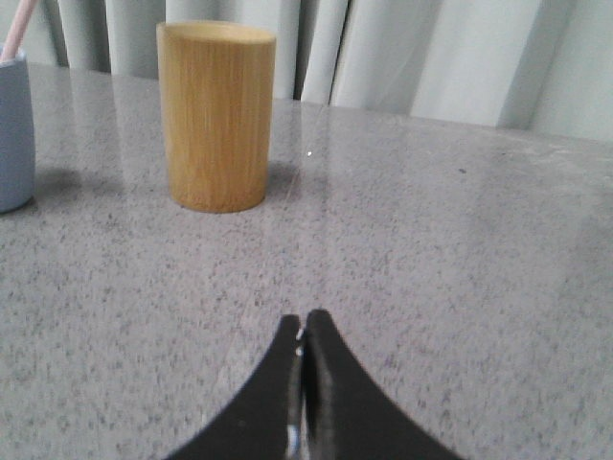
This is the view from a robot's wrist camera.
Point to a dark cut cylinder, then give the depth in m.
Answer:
I can't tell, because I don't see any dark cut cylinder.
which one closer to camera, the spot at (298, 331) or the spot at (219, 378)? Reply in plain English.
Answer:
The spot at (298, 331) is closer to the camera.
